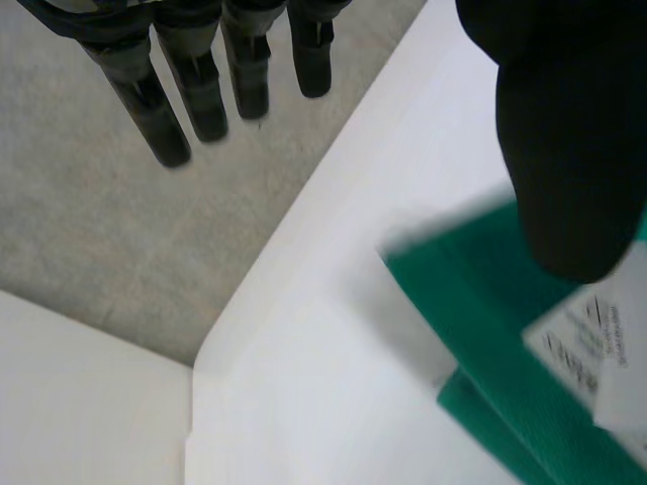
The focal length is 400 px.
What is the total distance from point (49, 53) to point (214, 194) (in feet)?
0.806

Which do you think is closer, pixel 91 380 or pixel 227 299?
pixel 91 380

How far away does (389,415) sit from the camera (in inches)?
8.09

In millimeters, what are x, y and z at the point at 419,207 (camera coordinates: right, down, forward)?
(70, -28, 294)

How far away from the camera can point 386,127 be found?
1.423 feet

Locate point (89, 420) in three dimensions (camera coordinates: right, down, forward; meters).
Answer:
(-0.240, 0.179, 0.402)

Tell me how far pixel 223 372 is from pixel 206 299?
161 millimetres

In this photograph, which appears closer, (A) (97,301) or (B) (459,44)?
(B) (459,44)

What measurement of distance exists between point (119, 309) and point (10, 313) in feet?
0.406

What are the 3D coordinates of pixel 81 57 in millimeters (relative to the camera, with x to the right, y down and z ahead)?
(-288, -224, 466)

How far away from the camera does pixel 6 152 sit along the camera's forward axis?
0.470 m

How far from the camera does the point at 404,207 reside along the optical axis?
12.24 inches

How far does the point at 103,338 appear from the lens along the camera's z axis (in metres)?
0.531

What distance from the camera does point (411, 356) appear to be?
0.217 metres

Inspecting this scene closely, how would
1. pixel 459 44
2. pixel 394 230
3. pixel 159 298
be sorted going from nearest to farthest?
pixel 394 230 < pixel 459 44 < pixel 159 298

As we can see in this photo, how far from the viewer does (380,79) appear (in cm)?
55.2

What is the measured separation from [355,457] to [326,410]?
47mm

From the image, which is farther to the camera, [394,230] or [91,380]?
[91,380]

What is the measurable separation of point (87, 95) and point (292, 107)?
10.05 inches

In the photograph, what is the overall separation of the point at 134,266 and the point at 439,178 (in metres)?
0.440

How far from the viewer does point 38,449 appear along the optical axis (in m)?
0.347

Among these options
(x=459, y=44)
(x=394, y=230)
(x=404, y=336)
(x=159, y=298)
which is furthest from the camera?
(x=159, y=298)

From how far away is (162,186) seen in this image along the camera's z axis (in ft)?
1.743
